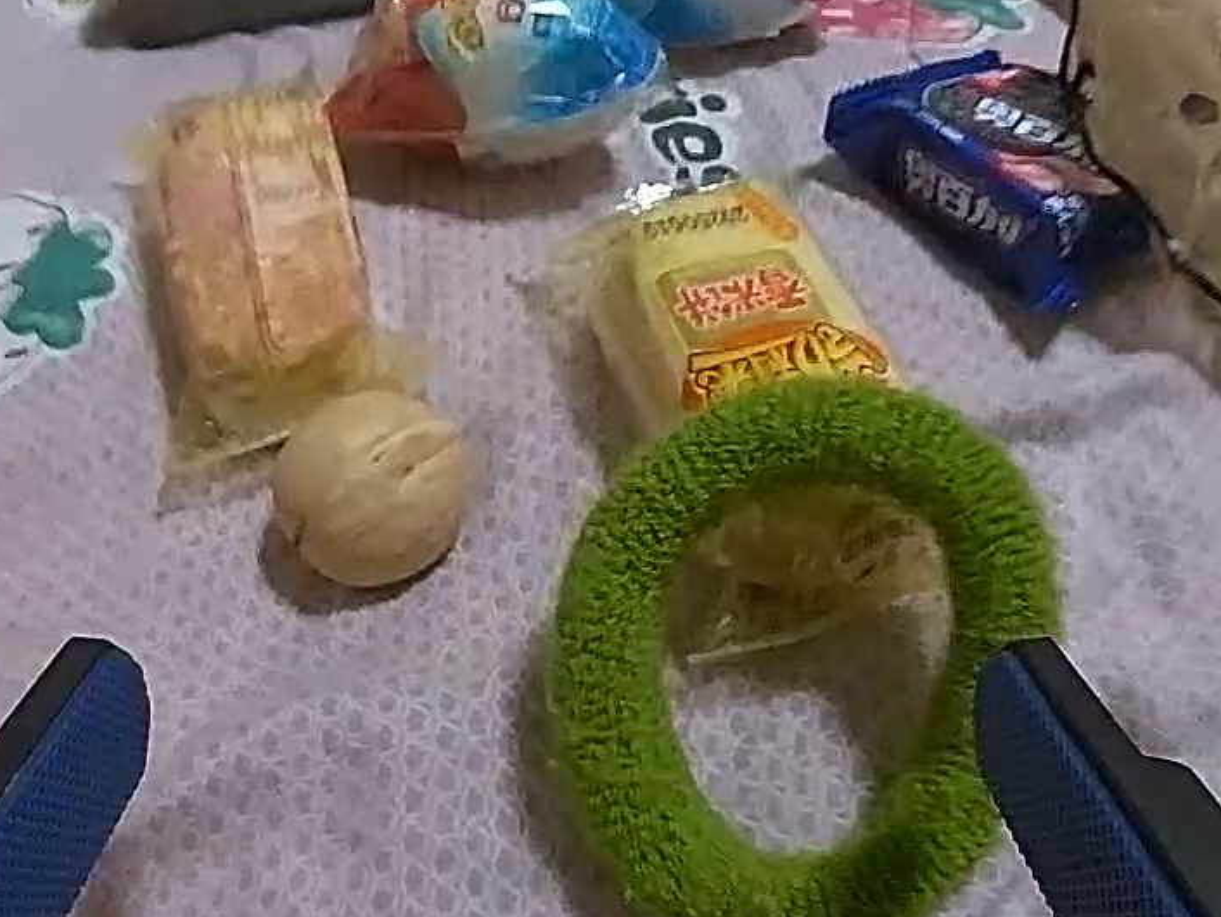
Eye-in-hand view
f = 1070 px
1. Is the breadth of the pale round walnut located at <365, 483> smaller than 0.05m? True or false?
true
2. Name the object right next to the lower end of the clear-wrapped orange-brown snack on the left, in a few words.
a pale walnut
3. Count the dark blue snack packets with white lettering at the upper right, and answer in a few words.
just one
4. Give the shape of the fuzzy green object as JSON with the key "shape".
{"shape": "ring"}
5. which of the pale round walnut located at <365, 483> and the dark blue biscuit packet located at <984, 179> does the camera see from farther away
the dark blue biscuit packet
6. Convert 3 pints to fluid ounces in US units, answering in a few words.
48 US fluid ounces
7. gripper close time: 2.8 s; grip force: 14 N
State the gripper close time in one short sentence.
The gripper close time is 2.8 s.
